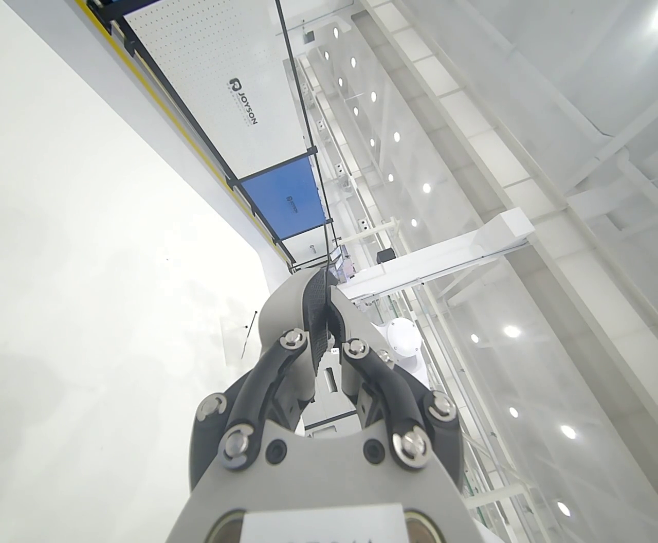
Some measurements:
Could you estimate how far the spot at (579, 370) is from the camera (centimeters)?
That's 255.1cm.
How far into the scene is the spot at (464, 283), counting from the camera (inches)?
That's 156.9in.
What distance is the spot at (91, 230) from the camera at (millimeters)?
It's 245mm away.
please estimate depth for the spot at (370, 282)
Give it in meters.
Roughly 3.225m from the viewpoint.
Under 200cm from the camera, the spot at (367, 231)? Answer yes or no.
no
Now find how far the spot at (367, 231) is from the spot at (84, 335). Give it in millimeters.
My estimate is 4899mm.
